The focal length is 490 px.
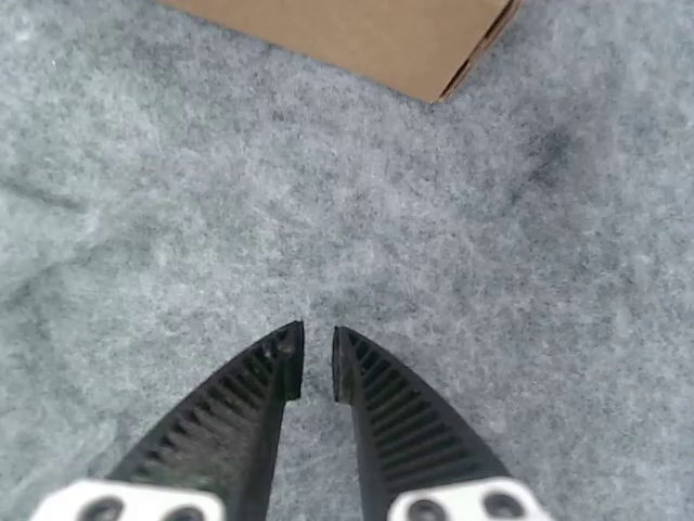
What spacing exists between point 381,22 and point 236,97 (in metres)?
0.047

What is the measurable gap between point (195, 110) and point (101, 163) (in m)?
0.030

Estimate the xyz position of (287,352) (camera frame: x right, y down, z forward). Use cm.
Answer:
(-1.6, 2.2, 11.6)

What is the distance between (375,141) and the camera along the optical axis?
14.9 cm

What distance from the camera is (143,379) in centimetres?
13.4

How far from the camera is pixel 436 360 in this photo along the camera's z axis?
14.6 centimetres

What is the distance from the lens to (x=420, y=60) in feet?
0.440

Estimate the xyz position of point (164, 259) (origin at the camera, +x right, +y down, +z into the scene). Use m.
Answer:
(-0.054, 0.000, 0.138)

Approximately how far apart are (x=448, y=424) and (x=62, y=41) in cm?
14.6

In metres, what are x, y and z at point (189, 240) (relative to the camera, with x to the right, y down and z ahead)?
(-0.048, -0.006, 0.139)

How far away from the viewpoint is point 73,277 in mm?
134

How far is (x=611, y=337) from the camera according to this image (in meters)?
0.152

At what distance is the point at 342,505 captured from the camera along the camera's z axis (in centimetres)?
13.9

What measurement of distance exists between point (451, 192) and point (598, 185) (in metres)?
0.048

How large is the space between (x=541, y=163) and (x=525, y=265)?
0.107 ft

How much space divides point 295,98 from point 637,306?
124 millimetres

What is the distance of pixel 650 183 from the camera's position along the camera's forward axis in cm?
15.7

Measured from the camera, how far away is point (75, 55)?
14.0 cm
